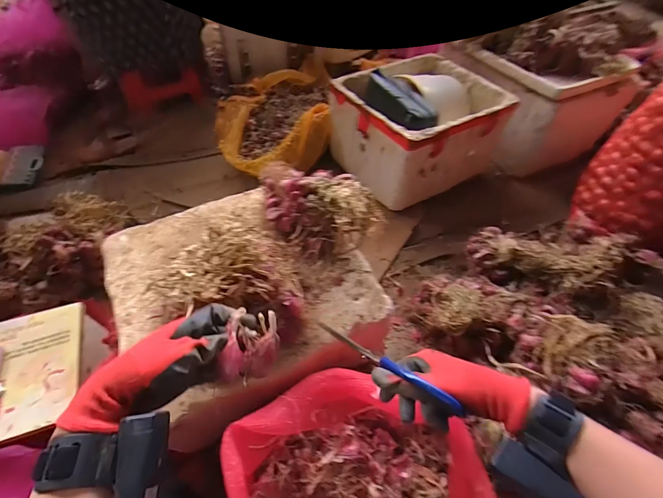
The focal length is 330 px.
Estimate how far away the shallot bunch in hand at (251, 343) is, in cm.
35.4
